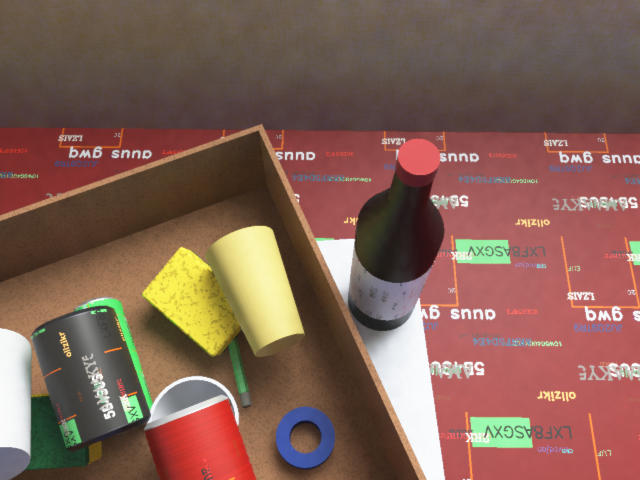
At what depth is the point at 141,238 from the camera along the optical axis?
0.76m

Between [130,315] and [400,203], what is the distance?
0.37 meters

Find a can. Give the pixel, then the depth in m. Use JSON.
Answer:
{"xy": [90, 376], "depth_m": 0.543}

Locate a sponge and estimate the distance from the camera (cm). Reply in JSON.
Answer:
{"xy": [194, 302], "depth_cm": 67.3}

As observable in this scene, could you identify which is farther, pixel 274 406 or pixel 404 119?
pixel 404 119

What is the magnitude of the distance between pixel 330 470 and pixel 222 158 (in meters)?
0.34

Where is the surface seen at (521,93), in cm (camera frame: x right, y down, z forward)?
(29.9, -21.8, 96.7)

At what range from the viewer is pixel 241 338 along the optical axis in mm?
709

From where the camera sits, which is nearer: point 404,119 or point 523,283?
point 523,283

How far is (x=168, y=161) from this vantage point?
66.6 cm

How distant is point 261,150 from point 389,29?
268mm

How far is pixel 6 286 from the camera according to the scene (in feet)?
2.41

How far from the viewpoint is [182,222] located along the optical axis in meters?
0.77

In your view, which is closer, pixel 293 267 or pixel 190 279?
pixel 190 279

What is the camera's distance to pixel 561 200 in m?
0.79

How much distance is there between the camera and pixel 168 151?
2.664ft

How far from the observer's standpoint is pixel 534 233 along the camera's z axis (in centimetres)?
76.6

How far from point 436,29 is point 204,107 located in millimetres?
373

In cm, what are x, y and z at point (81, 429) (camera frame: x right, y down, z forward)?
(-19.6, 15.6, 53.6)
